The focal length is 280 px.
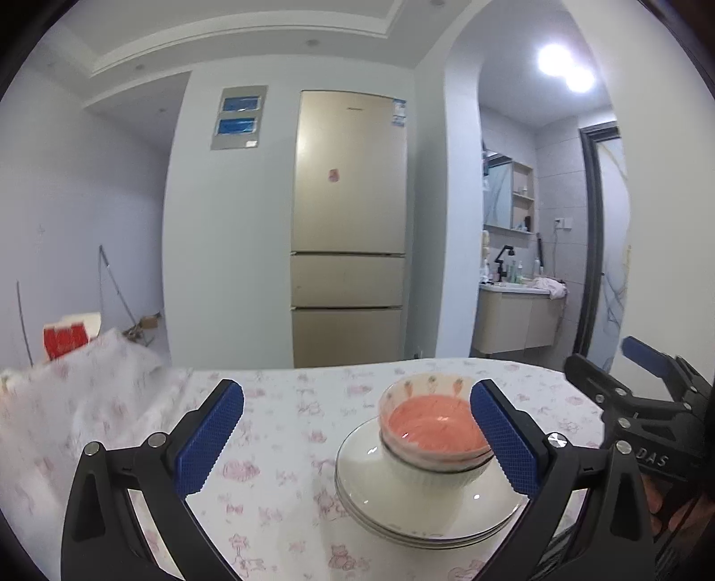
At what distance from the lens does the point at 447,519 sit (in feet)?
0.629

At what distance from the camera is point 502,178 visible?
1.835 metres

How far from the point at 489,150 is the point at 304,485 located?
7.823ft

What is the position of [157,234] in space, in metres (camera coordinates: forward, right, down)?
(2.960, -2.736, -0.919)

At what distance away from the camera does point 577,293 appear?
162.4cm

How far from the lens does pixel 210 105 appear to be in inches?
52.15

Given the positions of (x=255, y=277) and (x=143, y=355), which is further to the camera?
(x=255, y=277)

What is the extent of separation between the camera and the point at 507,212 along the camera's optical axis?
6.117ft

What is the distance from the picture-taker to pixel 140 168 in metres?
2.320

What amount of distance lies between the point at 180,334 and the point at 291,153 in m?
1.415

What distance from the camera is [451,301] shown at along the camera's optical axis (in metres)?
1.444

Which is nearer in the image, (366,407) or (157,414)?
(157,414)

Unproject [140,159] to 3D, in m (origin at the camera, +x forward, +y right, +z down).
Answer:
(2.264, -2.685, -1.772)

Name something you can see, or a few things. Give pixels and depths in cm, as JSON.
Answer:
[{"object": "pink-lined bowl", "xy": [434, 427], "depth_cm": 26.0}, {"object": "white ribbed bowl", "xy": [429, 476], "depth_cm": 18.5}, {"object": "table", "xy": [277, 487], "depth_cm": 24.7}]

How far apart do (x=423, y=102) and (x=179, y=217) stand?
5.938 feet

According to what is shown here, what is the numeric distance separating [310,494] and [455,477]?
0.160 metres

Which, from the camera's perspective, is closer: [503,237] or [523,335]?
[523,335]

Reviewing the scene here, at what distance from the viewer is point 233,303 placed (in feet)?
5.385
